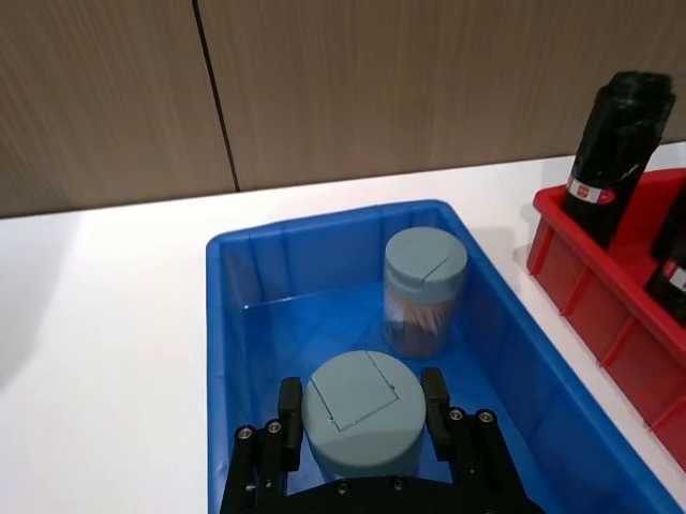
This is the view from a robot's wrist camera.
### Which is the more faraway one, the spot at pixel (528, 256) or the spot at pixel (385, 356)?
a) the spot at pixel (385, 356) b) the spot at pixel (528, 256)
b

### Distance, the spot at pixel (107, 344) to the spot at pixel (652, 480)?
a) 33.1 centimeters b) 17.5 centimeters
a

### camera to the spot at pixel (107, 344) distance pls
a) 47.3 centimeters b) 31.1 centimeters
b

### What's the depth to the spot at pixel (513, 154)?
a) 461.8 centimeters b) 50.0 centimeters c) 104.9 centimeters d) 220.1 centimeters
b

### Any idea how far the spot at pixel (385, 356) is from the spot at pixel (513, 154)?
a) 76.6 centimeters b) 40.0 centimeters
b

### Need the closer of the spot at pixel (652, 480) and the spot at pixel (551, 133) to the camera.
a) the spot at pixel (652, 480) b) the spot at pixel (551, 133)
a

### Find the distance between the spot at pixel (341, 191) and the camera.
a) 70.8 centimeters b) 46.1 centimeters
b

